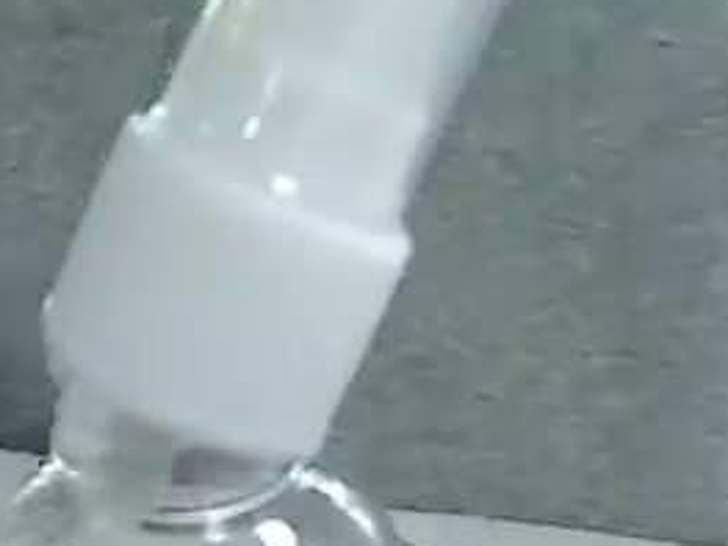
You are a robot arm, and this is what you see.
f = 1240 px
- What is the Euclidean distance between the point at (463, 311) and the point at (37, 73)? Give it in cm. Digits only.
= 14.5
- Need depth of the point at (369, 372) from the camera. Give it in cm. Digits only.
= 38.2
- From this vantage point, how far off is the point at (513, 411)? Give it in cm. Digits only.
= 37.9
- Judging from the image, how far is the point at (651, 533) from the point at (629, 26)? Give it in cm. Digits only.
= 15.2
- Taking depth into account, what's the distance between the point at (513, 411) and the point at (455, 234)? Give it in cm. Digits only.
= 5.8
